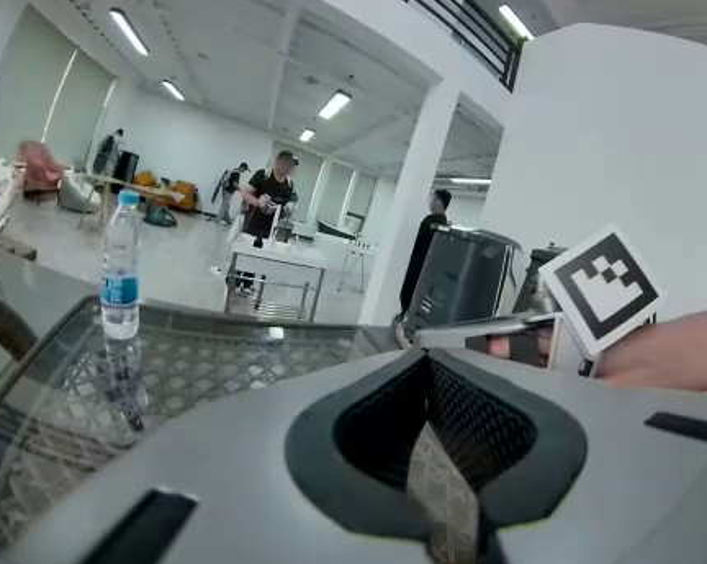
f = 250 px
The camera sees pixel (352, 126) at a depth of 3.8 meters.
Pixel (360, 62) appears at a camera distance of 2.0 meters.
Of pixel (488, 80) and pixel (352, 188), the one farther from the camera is pixel (352, 188).
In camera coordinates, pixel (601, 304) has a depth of 0.1 meters.
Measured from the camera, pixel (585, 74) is 1.1 meters away.
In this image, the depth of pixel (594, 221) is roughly 1.2 meters.
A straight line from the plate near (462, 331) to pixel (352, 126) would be 4.6 meters long.
